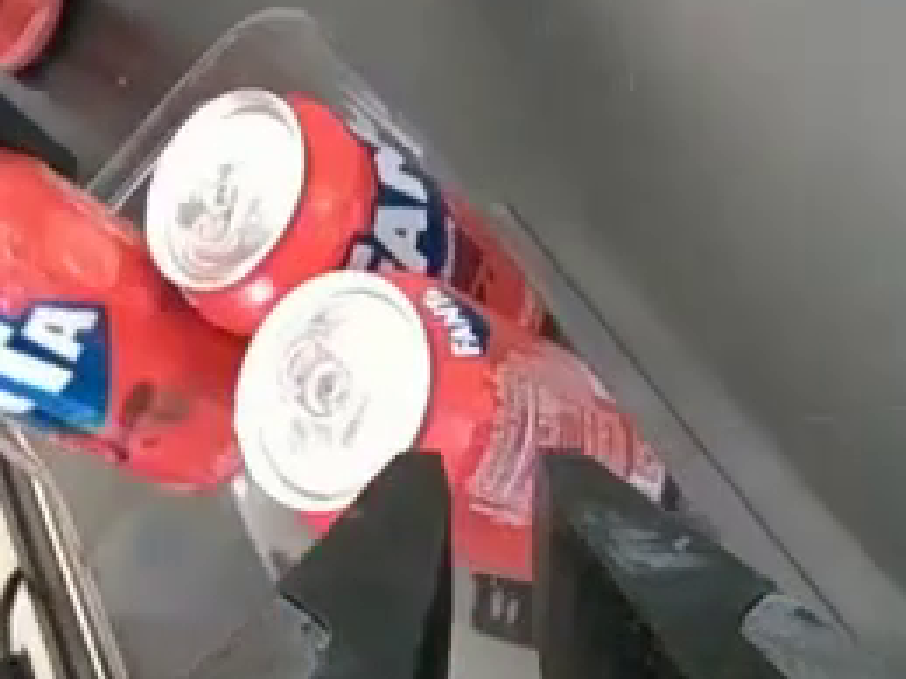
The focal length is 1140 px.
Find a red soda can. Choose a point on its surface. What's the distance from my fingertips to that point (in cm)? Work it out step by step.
Where the fingertips would meet: at (485, 507), depth ≈ 10.9 cm
Red soda can: at (1, 288), depth ≈ 28.0 cm
Ahead = object depth − fingertip depth = 28.0 − 10.9 = 17.1 cm
Right of the fingertips ≈ -10.3 cm
Down from the fingertips ≈ -2.5 cm
Total distance = √(ahead² + right² + down²) = √(17.1² + (-10.3)² + (-2.5)²) = 20.1 cm
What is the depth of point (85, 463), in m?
0.490
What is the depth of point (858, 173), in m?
0.325
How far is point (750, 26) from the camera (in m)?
0.360
